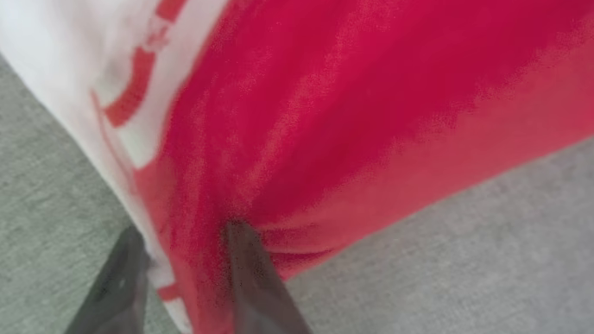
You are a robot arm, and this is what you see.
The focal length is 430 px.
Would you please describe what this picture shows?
A close, blurry view shows red and white cloth over a grey textured surface, with the dark tips of a gripper at the bottom edge.
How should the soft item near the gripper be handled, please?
Pinch a fold of the cloth gently but firmly, and lift it slowly so that it doesn't slip or snag.
How far does the camera sit from the surface at x=382, y=78?
about 4 inches
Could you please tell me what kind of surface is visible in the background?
It is a grey surface with a woven, fabric-like texture.
